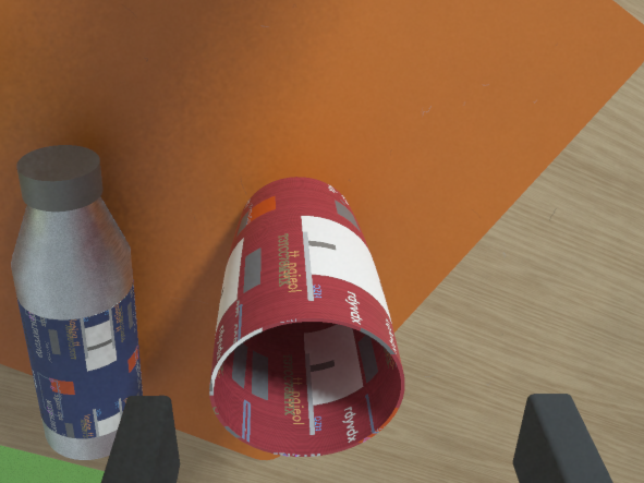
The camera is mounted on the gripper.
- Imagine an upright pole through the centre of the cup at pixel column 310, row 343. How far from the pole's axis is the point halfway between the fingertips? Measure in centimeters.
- 4.7 cm
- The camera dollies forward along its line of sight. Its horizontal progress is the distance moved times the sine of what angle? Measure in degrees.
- 34°
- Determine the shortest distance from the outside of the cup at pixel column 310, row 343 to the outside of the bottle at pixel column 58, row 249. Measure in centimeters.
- 4.2 cm
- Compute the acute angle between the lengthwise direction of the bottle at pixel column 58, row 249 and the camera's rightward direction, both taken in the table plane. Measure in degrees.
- 85°
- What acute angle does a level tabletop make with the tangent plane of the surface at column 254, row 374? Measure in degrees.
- 88°
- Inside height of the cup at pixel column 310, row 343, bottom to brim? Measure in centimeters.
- 9.8 cm
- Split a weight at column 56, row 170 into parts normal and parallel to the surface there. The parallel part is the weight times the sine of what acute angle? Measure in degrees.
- 90°
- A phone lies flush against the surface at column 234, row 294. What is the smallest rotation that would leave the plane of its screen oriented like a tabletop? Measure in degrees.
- 89°
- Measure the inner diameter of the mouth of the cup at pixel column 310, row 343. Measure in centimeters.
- 6.1 cm
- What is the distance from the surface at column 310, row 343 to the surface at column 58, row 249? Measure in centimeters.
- 10.8 cm
